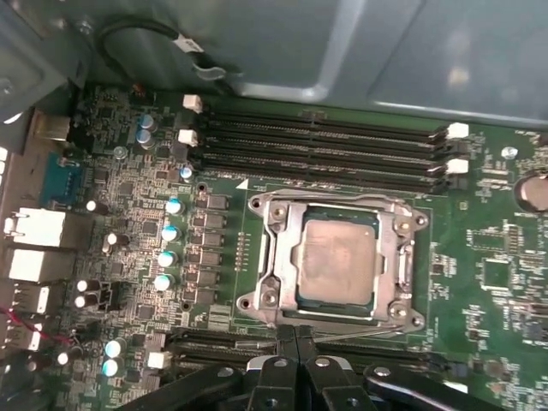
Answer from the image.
- I want to know how far the point at [396, 257] is from point [80, 281]. (in cm) No need to be exact.
- approx. 17 centimeters
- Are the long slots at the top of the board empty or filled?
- Empty
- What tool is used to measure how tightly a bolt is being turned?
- A torque wrench
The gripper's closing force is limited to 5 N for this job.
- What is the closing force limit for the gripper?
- 5 N
- So which is further, point [334, 385] or point [453, 135]?
- point [453, 135]
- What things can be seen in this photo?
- A green circuit board with a processor in a metal frame, long black slots, small round components, a metal case and a black gripper.
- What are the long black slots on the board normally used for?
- They normally hold memory modules for the computer.
- Judging from the image, how far is point [172, 230] from point [115, 152]? (in cm) No need to be exact.
- approx. 6 centimeters
- Estimate the camera's range to the point at [396, 257]. (in cm) No need to be exact.
- approx. 18 centimeters
